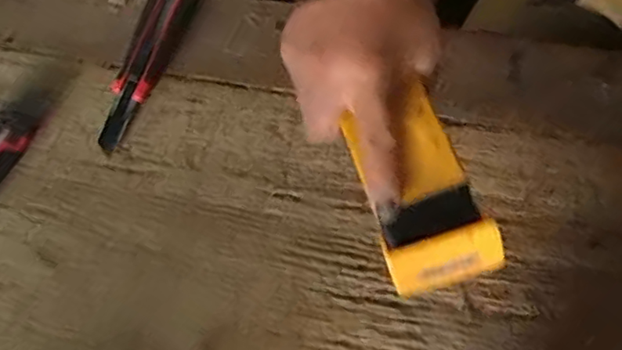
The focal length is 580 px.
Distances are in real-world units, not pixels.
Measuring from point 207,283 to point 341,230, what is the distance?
0.118 m

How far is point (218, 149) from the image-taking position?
490mm

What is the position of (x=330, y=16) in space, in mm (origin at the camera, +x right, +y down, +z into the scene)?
(11, -94, 343)

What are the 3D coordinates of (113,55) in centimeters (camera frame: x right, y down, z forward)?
(-17.5, -10.5, 50.1)

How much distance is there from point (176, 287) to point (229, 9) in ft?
0.814

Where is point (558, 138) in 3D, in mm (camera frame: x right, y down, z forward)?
(213, -32, 517)

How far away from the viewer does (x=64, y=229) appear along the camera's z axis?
466mm

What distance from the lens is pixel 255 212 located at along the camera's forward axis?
0.483 m

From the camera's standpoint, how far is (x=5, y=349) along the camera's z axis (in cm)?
43.5

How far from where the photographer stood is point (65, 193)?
1.544ft

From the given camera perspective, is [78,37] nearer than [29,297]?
No

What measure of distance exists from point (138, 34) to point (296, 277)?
246mm

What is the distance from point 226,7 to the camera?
1.697 feet

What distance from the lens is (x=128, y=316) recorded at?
0.454m

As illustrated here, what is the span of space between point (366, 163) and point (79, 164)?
0.265 metres

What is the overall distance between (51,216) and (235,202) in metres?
0.152

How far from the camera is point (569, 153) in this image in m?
0.515

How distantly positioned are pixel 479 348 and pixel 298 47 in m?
0.282

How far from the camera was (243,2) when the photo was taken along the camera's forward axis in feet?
1.698

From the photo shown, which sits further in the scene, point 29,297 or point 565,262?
point 565,262
